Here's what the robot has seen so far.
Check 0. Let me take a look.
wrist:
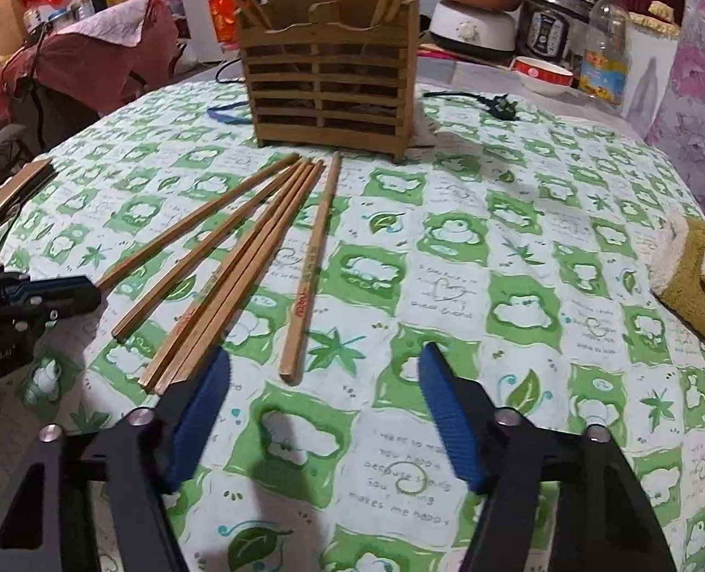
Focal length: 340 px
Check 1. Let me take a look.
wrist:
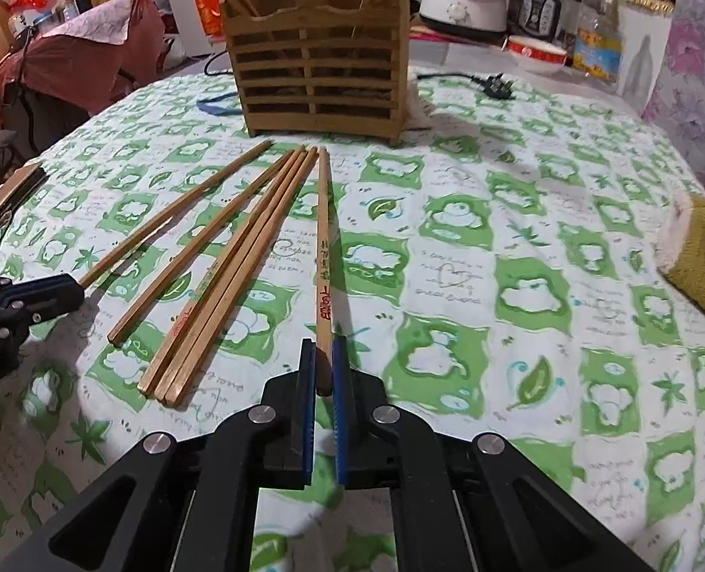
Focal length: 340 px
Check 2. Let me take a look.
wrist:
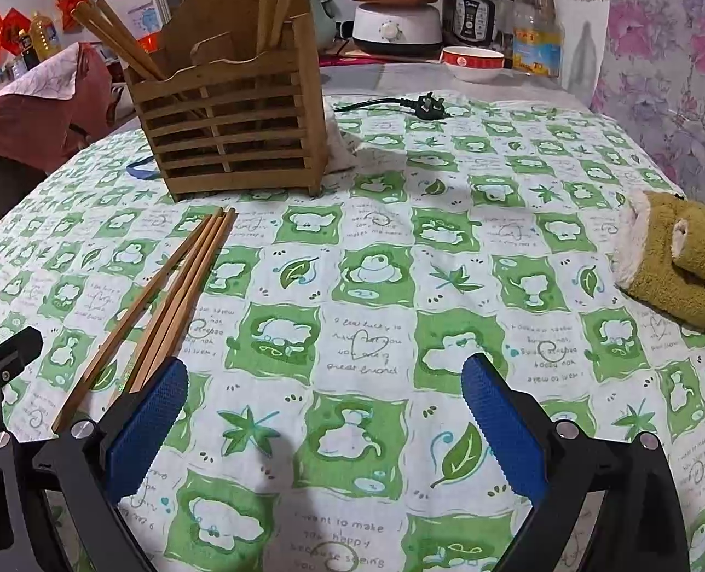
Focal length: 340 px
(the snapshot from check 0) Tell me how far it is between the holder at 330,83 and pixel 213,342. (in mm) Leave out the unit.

215

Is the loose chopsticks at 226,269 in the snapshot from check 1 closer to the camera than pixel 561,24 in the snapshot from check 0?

yes

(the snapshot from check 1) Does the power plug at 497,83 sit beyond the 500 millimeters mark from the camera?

no

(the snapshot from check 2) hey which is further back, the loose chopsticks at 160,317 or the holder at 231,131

holder

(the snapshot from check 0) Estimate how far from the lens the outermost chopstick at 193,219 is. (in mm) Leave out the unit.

213

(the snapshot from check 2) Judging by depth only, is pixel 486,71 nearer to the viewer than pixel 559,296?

no

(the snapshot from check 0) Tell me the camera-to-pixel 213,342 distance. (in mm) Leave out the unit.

151

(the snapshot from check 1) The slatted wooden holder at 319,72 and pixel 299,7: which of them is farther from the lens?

slatted wooden holder at 319,72

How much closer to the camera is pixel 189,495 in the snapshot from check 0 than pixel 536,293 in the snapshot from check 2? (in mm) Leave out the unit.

67

